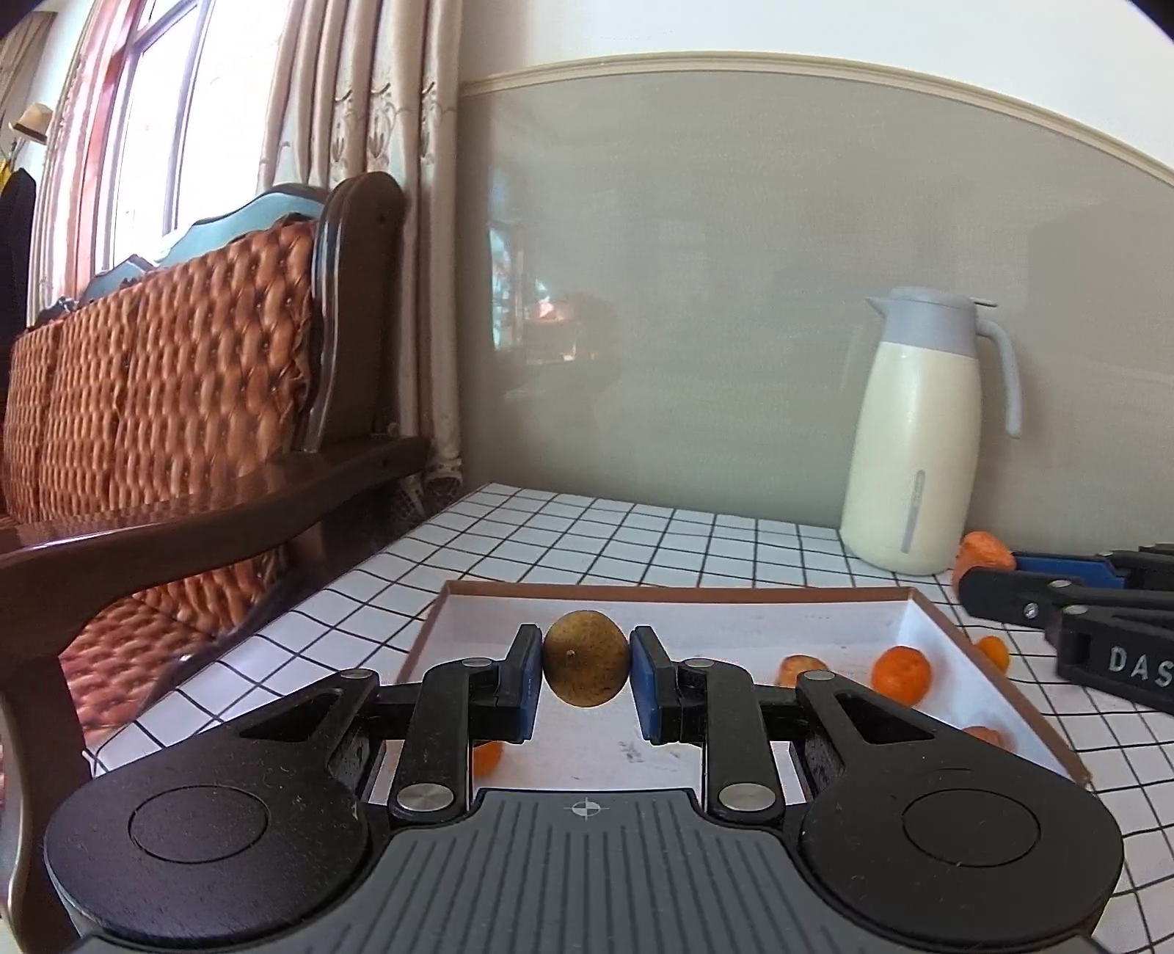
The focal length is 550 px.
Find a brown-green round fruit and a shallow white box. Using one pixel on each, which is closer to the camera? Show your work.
Brown-green round fruit: pixel (585, 657), depth ≈ 13.0 cm
Shallow white box: pixel (947, 646), depth ≈ 29.4 cm
Compare the depths: 13.0 < 29.4
Closer to the camera: brown-green round fruit
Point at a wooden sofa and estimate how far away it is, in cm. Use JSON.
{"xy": [184, 412], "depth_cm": 59.4}
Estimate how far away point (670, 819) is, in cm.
5.7
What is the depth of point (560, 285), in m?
0.64
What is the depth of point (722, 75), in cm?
49.5
